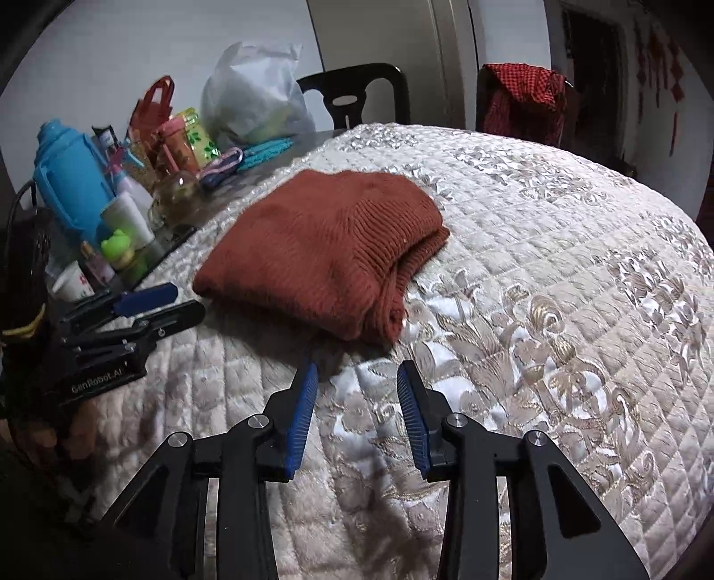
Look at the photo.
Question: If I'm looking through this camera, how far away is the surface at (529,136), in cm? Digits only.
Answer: 69.5

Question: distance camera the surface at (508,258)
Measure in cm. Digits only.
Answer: 20.4

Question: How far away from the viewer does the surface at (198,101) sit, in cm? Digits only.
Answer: 58.3

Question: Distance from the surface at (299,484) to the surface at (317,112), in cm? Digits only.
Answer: 97.2

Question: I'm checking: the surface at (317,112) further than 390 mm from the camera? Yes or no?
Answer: yes

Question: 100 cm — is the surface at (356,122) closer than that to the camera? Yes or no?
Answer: yes

